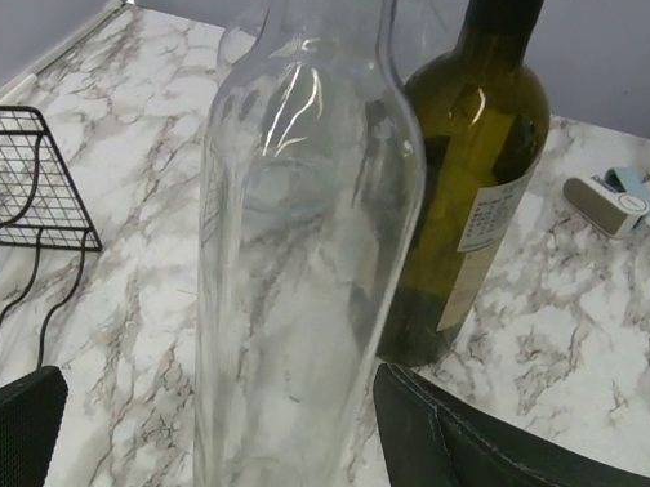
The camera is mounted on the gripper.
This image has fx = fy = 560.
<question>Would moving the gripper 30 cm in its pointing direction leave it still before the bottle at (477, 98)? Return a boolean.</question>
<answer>false</answer>
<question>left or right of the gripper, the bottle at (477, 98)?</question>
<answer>right</answer>
